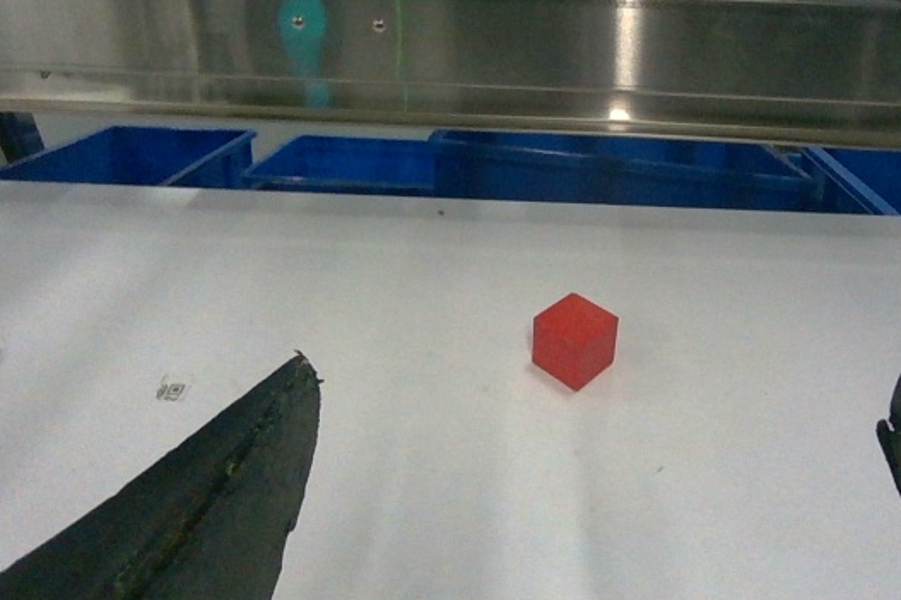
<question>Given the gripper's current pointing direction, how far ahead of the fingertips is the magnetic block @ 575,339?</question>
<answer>It's 22.3 cm.</answer>
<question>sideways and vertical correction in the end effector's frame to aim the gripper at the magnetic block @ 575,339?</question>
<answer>Move the gripper 0.5 cm right and 17.2 cm down.</answer>
